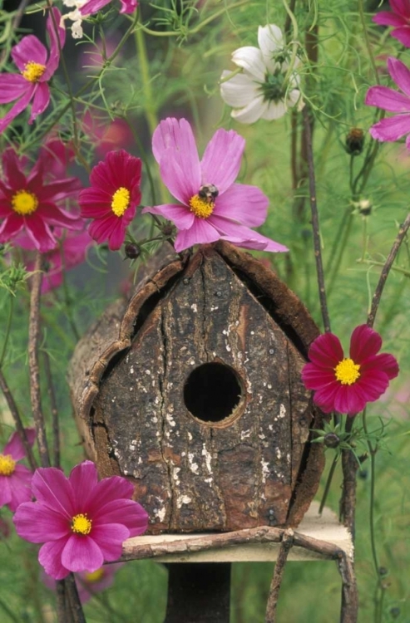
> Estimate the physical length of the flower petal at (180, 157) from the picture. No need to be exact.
5 cm end to end.
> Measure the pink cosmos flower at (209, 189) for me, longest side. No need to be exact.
It comes to about 9 cm.
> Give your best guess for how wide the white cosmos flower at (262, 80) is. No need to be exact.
Just about 7 cm.
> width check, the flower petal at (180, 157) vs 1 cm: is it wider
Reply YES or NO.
YES
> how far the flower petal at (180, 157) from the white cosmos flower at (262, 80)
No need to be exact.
It comes to 12 cm.
